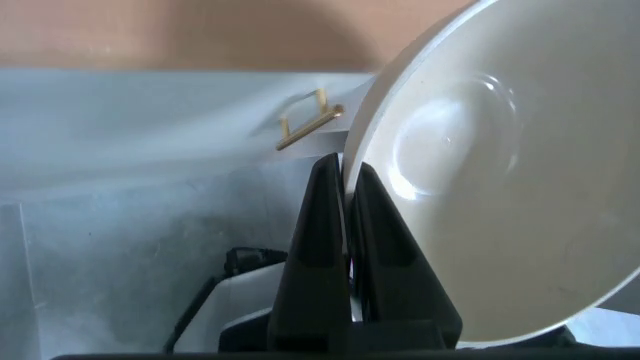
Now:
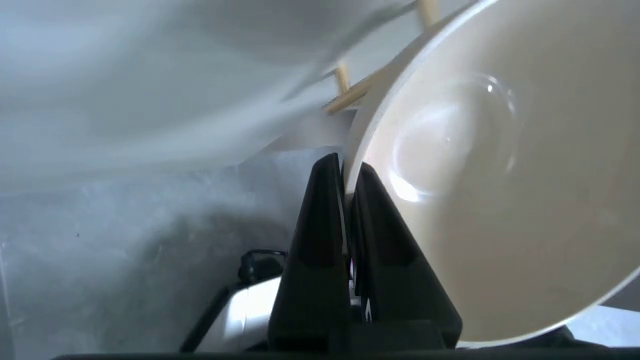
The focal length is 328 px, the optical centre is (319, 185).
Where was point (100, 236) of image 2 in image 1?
[108, 235]
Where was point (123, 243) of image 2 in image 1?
[127, 241]
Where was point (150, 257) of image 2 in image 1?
[150, 253]
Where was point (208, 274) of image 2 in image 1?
[200, 268]
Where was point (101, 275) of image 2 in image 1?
[108, 268]
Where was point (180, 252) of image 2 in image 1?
[176, 249]
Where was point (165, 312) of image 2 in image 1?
[163, 300]
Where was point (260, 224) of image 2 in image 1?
[247, 225]
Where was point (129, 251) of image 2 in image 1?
[132, 247]
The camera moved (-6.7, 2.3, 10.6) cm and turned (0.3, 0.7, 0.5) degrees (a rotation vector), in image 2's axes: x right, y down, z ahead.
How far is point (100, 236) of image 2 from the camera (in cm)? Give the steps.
Match in image 1: (108, 235)
Lens distortion: small
Without the rotation = (108, 235) rotated by (-0.3, -0.7, -0.5) degrees = (103, 239)
Parallax in x = 103 - 100 = 3 px, too small to triangulate
Estimated depth ≈ 62.7 cm
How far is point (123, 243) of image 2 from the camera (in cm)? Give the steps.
Match in image 1: (127, 241)
Lens distortion: small
Without the rotation = (127, 241) rotated by (-0.3, -0.7, -0.5) degrees = (122, 245)
Parallax in y = 245 - 243 = 2 px, too small to triangulate
Estimated depth ≈ 64.8 cm
